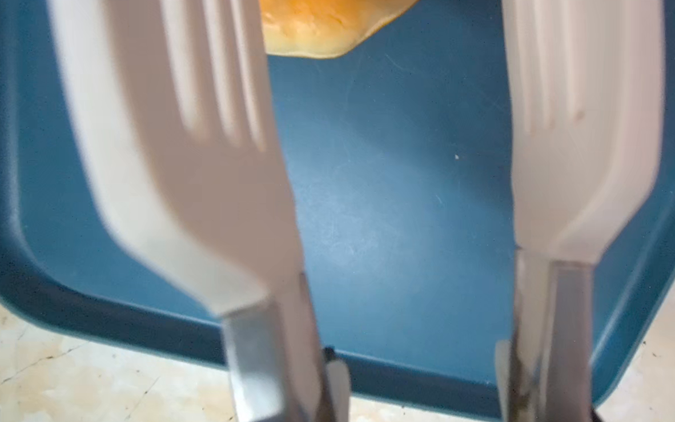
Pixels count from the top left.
1. Is point 60,377 less than 60cm away from where the picture was taken?
A. Yes
B. No
A.
2. Which one's nearer, point 426,256 or point 128,300?
A. point 128,300
B. point 426,256
B.
3. Which has more distance from the camera: point 484,216 or point 493,24?
A. point 493,24
B. point 484,216
B.
4. Depth of point 346,277 from the viewer?
A. 17.0cm
B. 32.0cm
A.
